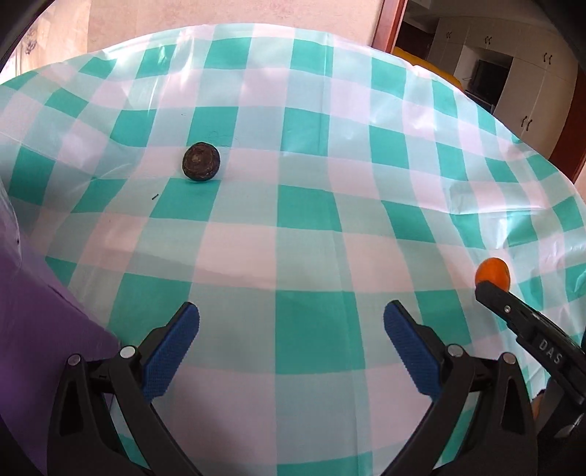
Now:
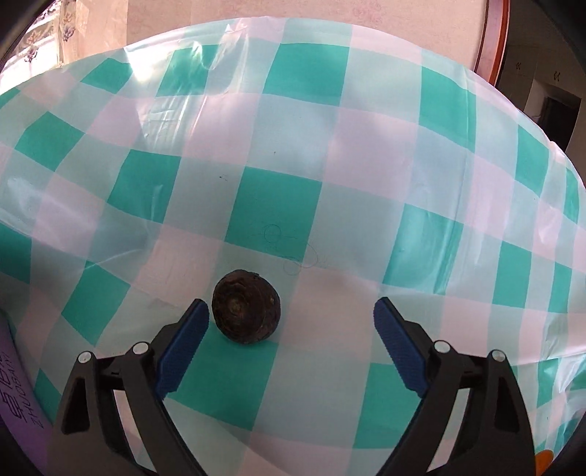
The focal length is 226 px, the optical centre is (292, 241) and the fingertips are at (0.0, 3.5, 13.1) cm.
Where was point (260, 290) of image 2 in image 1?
[208, 147]
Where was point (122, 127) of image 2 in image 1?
[113, 97]
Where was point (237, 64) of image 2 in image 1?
[188, 54]
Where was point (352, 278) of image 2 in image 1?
[261, 150]
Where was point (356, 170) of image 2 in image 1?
[256, 97]
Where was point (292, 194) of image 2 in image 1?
[222, 115]
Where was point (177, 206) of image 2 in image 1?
[155, 135]
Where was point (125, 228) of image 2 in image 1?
[122, 152]
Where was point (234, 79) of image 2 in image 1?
[186, 63]
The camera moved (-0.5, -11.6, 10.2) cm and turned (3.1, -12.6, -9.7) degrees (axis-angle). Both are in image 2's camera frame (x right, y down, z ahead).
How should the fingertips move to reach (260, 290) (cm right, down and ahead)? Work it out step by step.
In image 1: (208, 147)
Lens distortion: too large to triangulate
Estimated depth ~ 11.3 cm
Right of the camera = (x - centre x) * depth / focal length = (260 - 292) * 11.3 / 226 = -1.6 cm
Down from the camera = (y - centre y) * depth / focal length = (290 - 241) * 11.3 / 226 = 2.5 cm
Offset = (right, down, depth) - fingertips = (-1.6, 2.5, 11.3) - (0.0, 3.5, 13.1) = (-1.6, -1.0, -1.8) cm
Between the fingers? maybe
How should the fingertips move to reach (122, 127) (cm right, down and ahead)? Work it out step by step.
In image 1: (113, 97)
Lens distortion: too large to triangulate
Estimated depth ~ 14.7 cm
Right of the camera ~ -16.1 cm
Down from the camera ~ -10.7 cm
Offset = (right, down, depth) - fingertips = (-16.1, -10.7, 14.7) - (0.0, 3.5, 13.1) = (-16.1, -14.2, 1.6) cm
Between the fingers? no
